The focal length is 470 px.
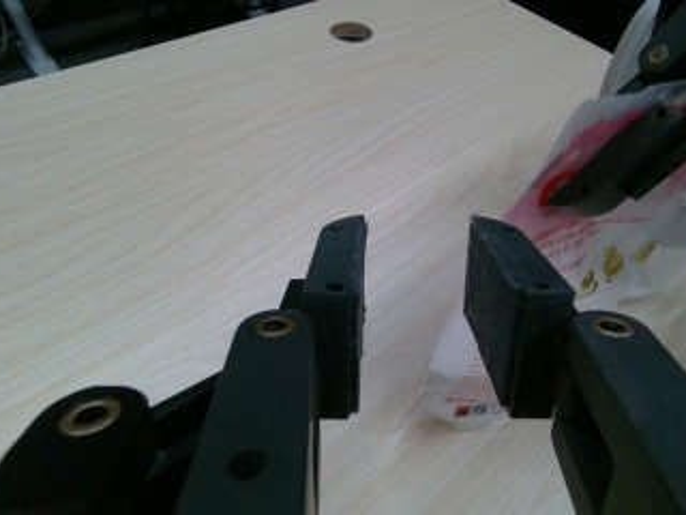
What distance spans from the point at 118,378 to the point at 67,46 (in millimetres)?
1700

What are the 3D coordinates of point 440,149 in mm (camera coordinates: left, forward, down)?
(-89, 417, -98)

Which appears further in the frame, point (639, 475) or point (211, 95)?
point (211, 95)

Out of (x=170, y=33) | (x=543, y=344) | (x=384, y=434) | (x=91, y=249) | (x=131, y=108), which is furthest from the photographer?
(x=170, y=33)

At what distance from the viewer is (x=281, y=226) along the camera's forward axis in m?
0.354

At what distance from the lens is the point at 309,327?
0.077 metres

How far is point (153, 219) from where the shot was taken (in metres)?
0.354

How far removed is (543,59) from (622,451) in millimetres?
578

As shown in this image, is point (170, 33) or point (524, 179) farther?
point (170, 33)

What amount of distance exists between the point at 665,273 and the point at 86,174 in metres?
0.433

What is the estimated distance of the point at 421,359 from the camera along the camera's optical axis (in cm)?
29.0

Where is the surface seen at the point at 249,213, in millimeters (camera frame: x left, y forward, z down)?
(70, 361, -33)

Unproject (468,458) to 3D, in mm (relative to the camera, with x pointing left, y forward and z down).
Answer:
(-70, 254, 112)

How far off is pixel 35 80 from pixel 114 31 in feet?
4.756

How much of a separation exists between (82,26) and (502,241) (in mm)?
1977

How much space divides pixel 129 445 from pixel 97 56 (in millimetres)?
1828

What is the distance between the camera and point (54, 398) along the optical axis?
27.2cm

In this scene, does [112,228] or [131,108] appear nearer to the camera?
[112,228]

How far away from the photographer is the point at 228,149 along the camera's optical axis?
0.404 meters

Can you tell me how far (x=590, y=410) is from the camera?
0.208 ft

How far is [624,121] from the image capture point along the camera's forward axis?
157 millimetres

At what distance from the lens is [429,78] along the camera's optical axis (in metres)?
0.489

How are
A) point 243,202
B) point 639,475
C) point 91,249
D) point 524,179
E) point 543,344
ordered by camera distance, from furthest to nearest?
point 524,179
point 243,202
point 91,249
point 543,344
point 639,475
